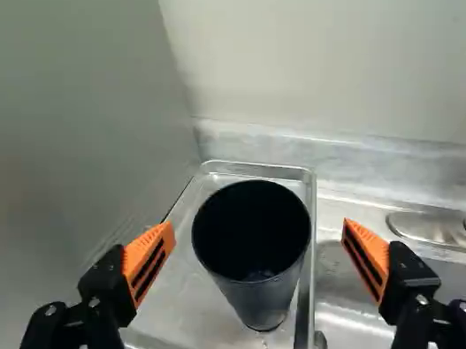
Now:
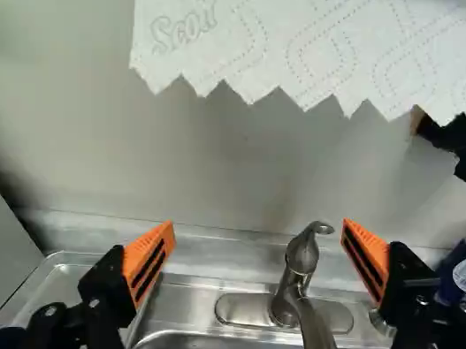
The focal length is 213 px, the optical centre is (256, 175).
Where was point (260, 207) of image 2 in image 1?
[464, 102]
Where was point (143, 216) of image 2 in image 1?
[300, 123]
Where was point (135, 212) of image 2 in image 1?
[292, 117]
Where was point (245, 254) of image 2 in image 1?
[419, 170]
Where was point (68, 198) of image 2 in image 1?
[225, 102]
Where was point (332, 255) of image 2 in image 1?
out of view
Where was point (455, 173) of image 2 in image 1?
out of view
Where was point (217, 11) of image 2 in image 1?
out of view
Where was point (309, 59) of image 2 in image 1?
out of view
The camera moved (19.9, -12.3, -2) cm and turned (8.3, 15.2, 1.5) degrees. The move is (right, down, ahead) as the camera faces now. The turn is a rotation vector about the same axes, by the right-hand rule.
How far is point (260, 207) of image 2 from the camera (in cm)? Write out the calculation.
Same point in image 1: (464, 102)
Lens distortion: small
Corrected for the turn = (464, 102) rotated by (-8.3, -15.2, -1.5) degrees = (369, 141)
Shift in x = 369 − 260 = 109 px
Pixels from centre = 369 − 256 = 113 px
Depth = (focal length × move right − pixels from centre × move ahead) ÷ shift = (213 × 19.9 − 113 × (-2)) ÷ 109 = (4238.7 − (-226)) ÷ 109 = 4464.7 ÷ 109 = 41.0 cm
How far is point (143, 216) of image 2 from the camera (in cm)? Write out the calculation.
Same point in image 1: (300, 123)
Lens distortion: small
Corrected for the turn = (300, 123) rotated by (-8.3, -15.2, -1.5) degrees = (241, 155)
Shift in x = 241 − 143 = 98 px
Pixels from centre = 241 − 256 = -15 px
Depth = (focal length × move right − pixels from centre × move ahead) ÷ shift = (213 × 19.9 − (-15) × (-2)) ÷ 98 = (4238.7 − 30) ÷ 98 = 4208.7 ÷ 98 = 42.9 cm
